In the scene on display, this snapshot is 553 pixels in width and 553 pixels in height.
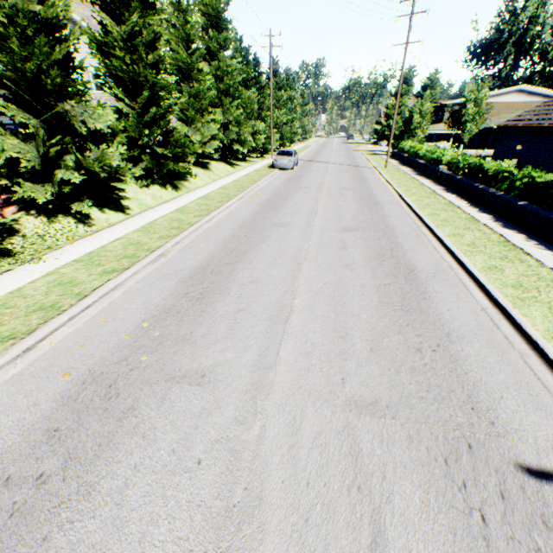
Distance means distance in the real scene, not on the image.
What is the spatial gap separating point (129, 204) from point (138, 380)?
10.8 meters

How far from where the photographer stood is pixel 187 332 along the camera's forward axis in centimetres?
526

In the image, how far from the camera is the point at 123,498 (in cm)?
289

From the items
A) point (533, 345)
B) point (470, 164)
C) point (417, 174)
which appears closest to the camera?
point (533, 345)

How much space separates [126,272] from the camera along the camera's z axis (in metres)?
7.24

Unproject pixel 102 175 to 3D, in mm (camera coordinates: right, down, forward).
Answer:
(-6356, -3675, 10094)

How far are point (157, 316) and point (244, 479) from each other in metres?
3.68

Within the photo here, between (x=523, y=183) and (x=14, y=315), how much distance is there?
759 inches

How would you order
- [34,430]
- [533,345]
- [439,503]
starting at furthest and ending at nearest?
[533,345] → [34,430] → [439,503]

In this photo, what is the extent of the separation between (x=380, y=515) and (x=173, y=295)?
542 cm

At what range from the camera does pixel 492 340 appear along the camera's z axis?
5055mm

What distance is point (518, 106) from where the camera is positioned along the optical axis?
4434 cm

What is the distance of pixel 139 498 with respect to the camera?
2.89 m

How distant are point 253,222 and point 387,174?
1558cm

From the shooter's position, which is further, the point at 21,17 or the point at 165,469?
the point at 21,17

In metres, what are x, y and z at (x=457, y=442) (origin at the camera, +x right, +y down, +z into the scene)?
(2.23, 2.05, 3.40)

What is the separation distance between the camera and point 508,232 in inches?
391

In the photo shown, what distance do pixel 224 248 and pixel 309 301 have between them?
3.96 meters

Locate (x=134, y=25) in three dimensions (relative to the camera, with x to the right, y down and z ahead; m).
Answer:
(-5.94, -10.48, 11.55)

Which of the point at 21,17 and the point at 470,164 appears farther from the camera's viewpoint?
the point at 470,164

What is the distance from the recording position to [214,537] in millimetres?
2605

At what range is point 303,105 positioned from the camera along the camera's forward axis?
70.4m

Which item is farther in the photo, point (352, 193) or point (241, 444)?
point (352, 193)
